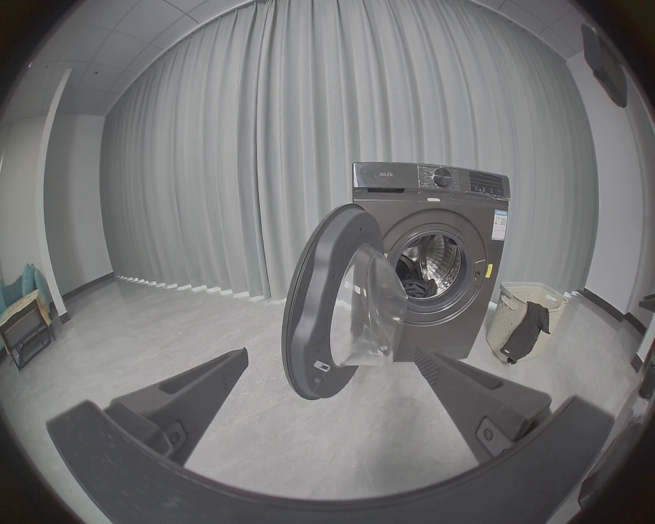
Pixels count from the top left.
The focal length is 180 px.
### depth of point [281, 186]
110.1 cm

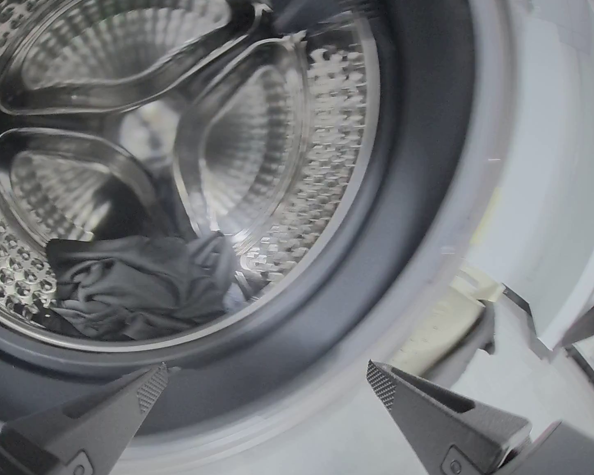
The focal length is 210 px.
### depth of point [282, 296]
17.4 cm

